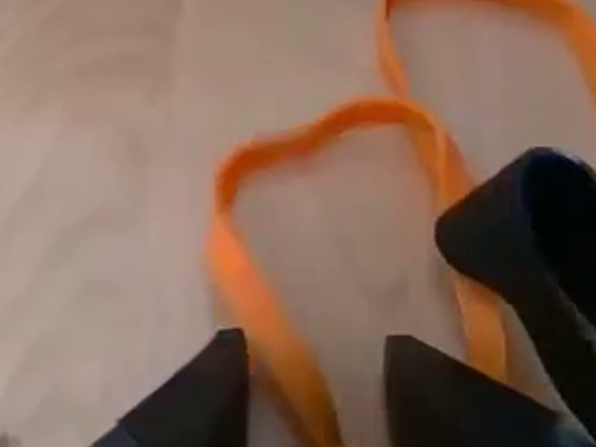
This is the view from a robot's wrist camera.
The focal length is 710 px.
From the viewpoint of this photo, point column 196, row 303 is 4 inches away.
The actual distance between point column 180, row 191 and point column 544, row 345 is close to 2 inches.
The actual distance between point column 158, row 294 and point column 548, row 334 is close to 2 inches.
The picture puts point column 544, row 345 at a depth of 4 inches.
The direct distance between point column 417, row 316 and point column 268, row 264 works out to 1 inch.
